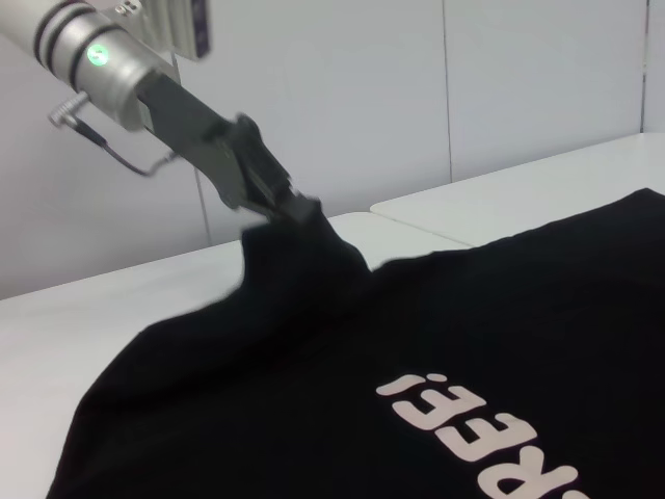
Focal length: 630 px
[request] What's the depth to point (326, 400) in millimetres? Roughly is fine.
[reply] About 407 millimetres.
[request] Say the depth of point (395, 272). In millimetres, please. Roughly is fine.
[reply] About 592 millimetres.
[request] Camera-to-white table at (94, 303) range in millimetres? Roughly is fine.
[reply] About 652 millimetres.
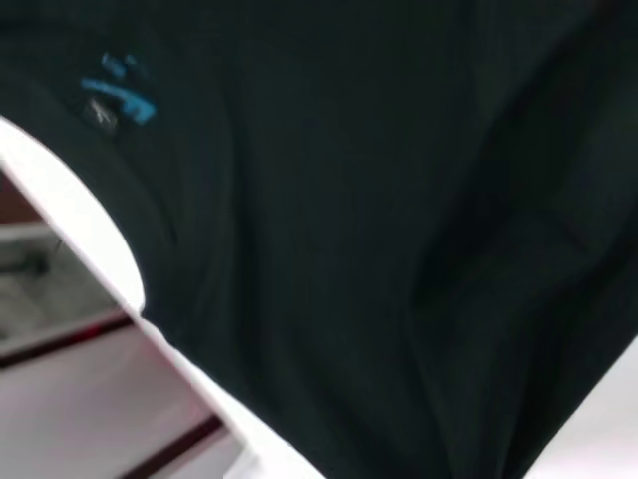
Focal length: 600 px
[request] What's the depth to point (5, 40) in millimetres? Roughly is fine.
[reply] About 306 millimetres.
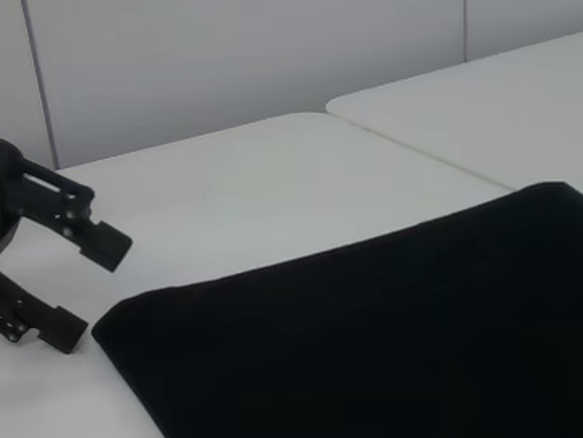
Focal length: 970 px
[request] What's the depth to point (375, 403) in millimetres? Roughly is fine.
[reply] About 400 millimetres.
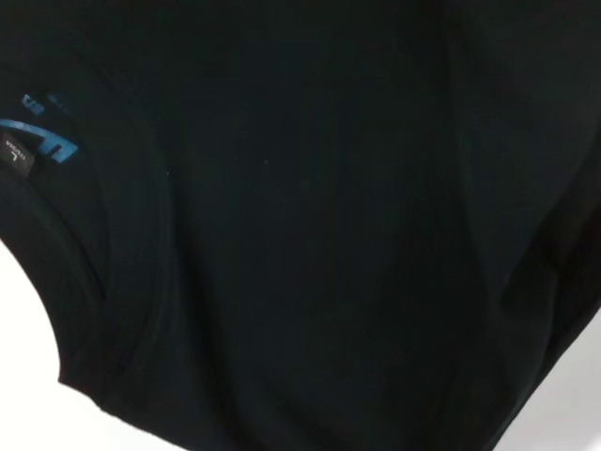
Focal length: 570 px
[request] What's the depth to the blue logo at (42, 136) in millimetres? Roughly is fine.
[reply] About 240 millimetres.
